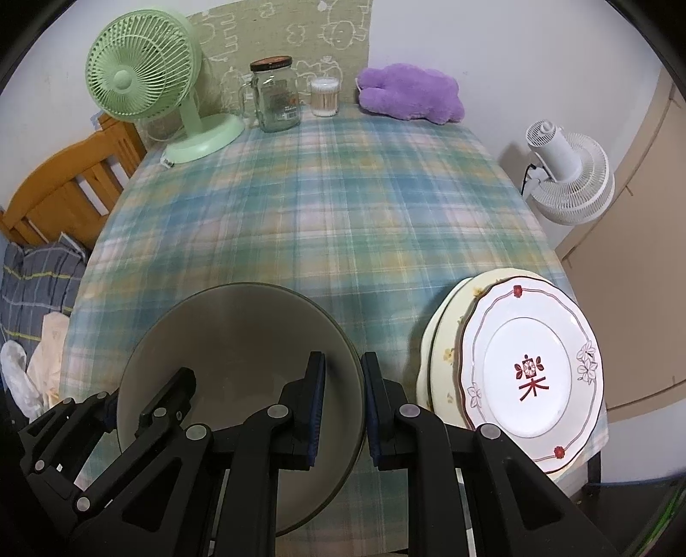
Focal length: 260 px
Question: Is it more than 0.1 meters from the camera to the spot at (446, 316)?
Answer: yes

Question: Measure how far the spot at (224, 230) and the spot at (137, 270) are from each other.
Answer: About 0.129 meters apart.

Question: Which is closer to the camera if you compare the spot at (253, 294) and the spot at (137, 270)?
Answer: Closer: the spot at (253, 294)

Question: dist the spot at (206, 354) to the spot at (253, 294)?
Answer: Around 0.049 meters, point to point.

